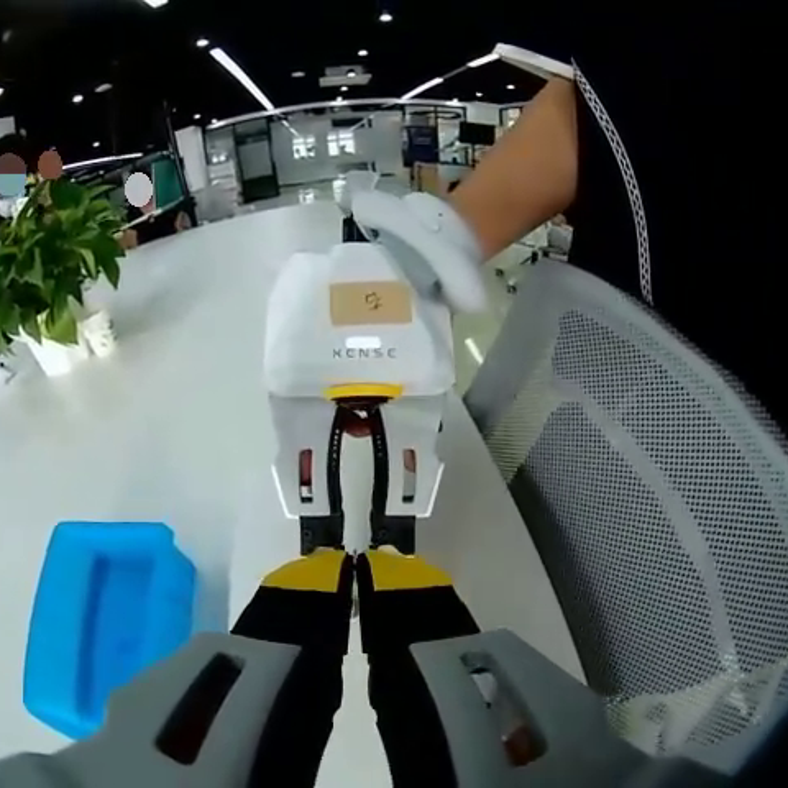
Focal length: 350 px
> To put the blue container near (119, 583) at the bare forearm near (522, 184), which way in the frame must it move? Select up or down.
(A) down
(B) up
B
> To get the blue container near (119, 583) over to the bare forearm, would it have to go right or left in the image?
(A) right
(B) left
A
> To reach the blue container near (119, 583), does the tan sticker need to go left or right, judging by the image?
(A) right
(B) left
B
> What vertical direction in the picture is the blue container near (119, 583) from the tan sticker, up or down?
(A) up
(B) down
B
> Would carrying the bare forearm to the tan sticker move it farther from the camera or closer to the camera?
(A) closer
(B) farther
A
